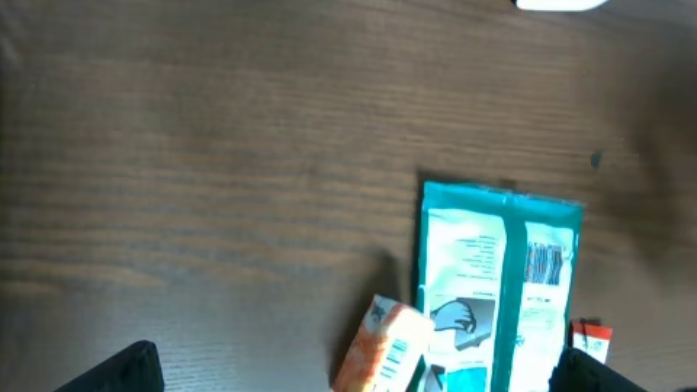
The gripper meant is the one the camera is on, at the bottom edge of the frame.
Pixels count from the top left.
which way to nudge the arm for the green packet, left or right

right

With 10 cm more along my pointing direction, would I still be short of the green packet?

yes

